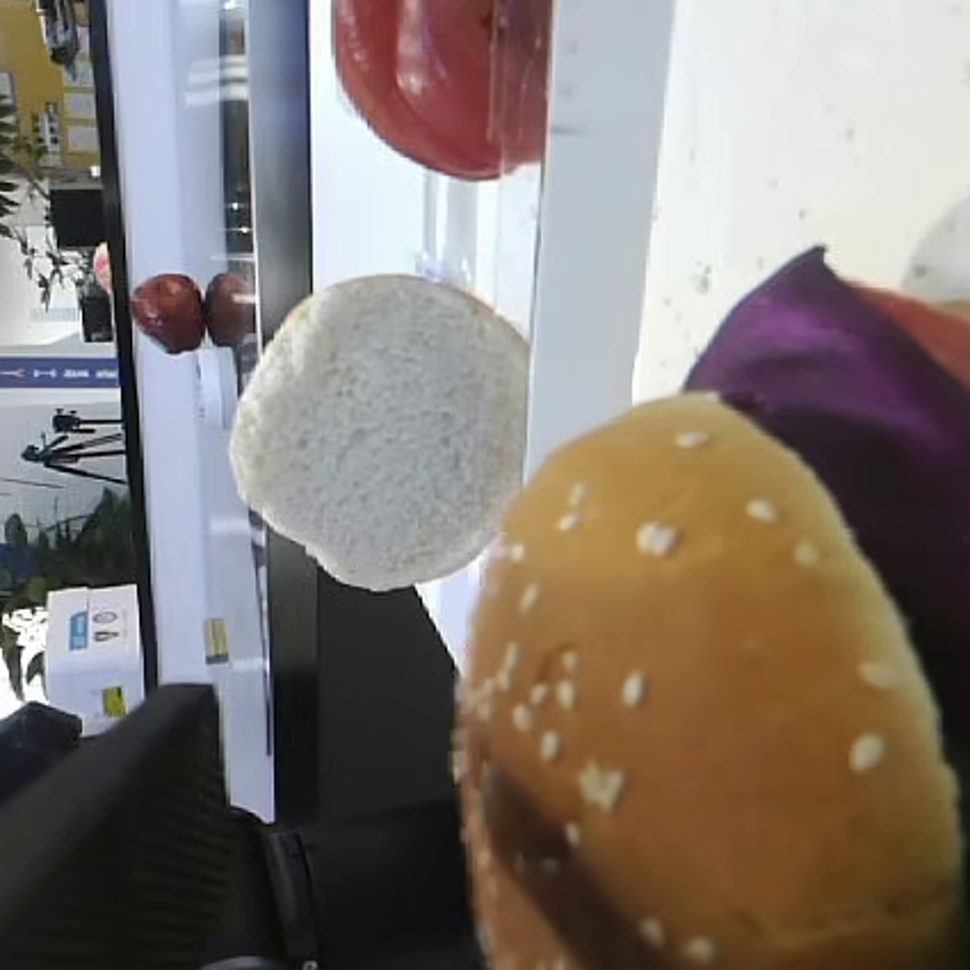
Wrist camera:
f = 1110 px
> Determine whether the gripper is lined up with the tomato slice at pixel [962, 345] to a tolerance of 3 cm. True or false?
False.
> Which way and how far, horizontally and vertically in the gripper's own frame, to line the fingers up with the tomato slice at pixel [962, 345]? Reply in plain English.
Aligning the claw with the tomato slice at pixel [962, 345] in the gripper frame takes 5.1 cm to the right and 3.9 cm up.
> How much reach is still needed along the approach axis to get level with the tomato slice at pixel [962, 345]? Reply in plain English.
Moving straight along its axis, the tool tip reaches the level of the tomato slice at pixel [962, 345] after 2.7 cm.
